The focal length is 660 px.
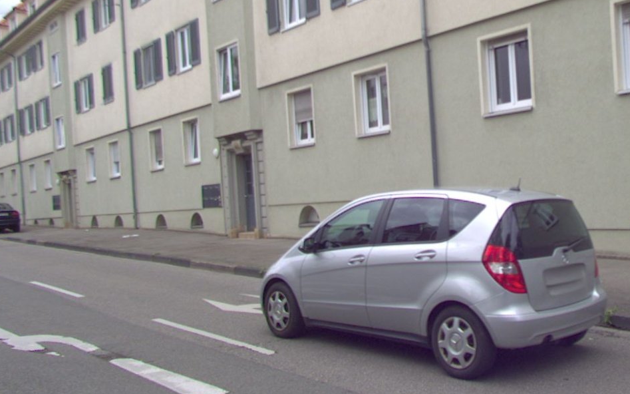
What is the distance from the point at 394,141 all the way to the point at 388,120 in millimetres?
576

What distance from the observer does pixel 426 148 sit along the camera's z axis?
44.4 ft

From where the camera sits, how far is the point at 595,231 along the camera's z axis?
4.47 m

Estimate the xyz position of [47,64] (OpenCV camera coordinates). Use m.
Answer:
(-12.75, -6.26, 34.95)

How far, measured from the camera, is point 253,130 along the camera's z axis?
61.9 feet

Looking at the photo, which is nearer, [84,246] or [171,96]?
[84,246]

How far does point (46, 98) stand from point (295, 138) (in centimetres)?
2154

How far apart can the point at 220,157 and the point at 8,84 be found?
2511 cm

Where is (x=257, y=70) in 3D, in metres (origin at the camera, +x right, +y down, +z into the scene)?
(-1.52, -3.40, 18.78)

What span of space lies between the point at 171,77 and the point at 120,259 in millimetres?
7531

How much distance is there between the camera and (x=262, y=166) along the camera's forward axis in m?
19.0

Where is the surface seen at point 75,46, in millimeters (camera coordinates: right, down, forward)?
(-10303, -6419, 31303)

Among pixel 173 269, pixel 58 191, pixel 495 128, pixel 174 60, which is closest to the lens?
pixel 495 128

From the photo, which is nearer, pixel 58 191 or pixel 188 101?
pixel 188 101

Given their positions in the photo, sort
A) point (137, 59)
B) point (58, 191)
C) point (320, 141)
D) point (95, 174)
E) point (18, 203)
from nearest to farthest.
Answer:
1. point (320, 141)
2. point (137, 59)
3. point (95, 174)
4. point (58, 191)
5. point (18, 203)

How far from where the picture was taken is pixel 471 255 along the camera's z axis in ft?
17.3

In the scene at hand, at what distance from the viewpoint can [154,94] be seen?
24471 millimetres

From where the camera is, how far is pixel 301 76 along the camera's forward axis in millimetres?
17064

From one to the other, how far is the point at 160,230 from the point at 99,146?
6.63m

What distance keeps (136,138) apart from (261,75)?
926 cm

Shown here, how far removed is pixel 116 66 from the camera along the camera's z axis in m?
27.4

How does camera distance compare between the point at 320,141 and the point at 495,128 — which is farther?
the point at 320,141

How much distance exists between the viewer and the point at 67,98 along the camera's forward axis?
106 ft
